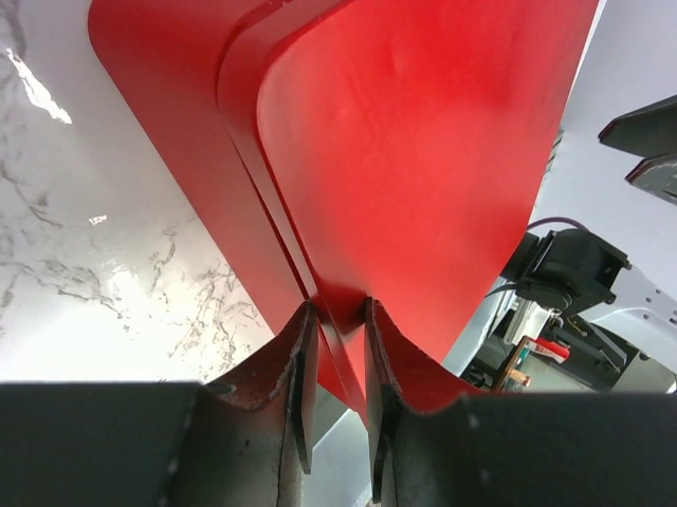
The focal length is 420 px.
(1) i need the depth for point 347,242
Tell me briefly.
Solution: Point 347,242 sits about 11.7 cm away.
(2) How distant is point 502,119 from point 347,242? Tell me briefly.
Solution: About 10.0 cm apart.
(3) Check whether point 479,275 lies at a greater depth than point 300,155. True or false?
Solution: true
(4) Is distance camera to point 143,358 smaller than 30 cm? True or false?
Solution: true
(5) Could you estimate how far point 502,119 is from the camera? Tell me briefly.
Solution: 17.2 cm.
